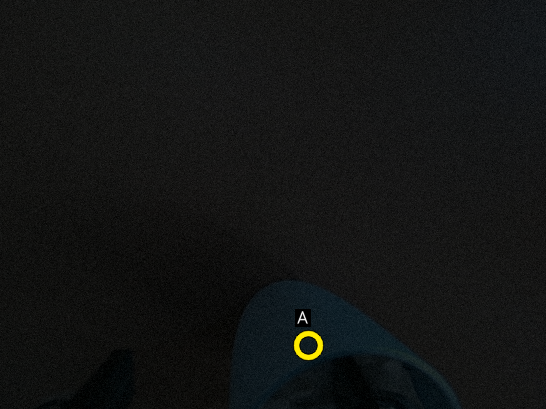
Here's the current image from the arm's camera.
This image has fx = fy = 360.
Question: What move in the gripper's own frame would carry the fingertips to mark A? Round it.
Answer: 3 cm right, 2 cm up, 3 cm back.

